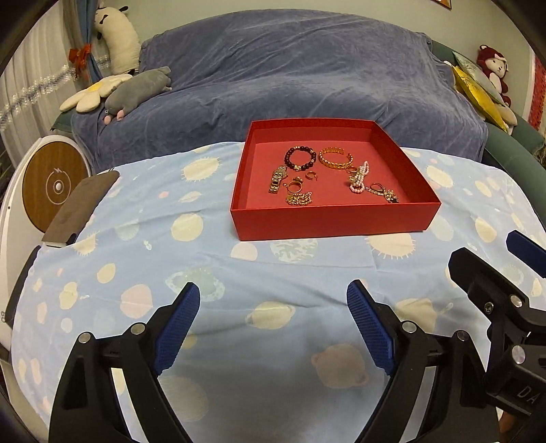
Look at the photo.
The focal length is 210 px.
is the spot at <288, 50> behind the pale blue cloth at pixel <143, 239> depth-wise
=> yes
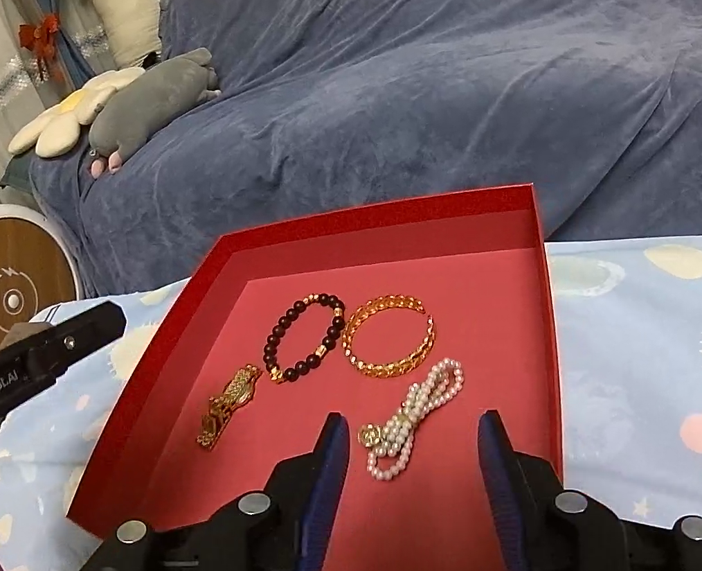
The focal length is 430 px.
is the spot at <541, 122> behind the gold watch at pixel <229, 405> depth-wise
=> yes
